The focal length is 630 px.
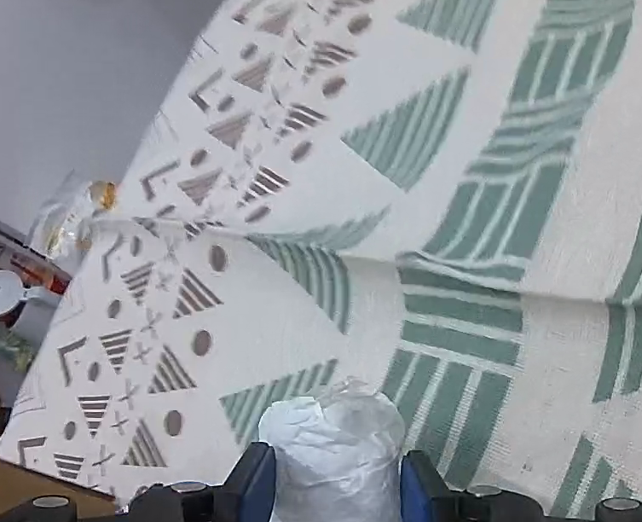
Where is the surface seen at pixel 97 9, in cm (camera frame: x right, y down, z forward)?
(-51.9, -59.0, 134.0)

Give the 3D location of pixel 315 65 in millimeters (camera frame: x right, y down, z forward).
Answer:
(-4, -125, 394)

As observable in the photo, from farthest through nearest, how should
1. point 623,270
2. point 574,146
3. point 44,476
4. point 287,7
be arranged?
point 287,7
point 44,476
point 574,146
point 623,270

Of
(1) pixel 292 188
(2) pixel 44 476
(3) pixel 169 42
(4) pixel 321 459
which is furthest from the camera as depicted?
(3) pixel 169 42

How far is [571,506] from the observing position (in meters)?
0.154

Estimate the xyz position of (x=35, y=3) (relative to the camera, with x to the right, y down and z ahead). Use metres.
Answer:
(-0.641, -0.588, 1.251)

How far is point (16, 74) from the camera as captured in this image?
4.100 ft

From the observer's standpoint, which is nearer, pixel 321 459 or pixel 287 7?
pixel 321 459

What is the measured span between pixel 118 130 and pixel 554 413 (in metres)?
1.397

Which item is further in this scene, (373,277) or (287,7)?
(287,7)

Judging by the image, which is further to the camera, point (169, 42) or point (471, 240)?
point (169, 42)

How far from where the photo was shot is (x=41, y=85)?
1290mm

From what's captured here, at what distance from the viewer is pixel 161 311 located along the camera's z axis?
37.8cm

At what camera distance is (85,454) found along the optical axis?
38.7 centimetres

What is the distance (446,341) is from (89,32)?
138.3 centimetres

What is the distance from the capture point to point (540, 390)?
0.178 metres

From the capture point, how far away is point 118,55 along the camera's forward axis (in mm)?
1390

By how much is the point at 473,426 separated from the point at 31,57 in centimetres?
137.7

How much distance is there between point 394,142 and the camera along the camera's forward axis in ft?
0.986

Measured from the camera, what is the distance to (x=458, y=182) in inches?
9.73

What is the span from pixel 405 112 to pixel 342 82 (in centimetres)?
7.1

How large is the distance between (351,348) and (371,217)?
0.059 metres
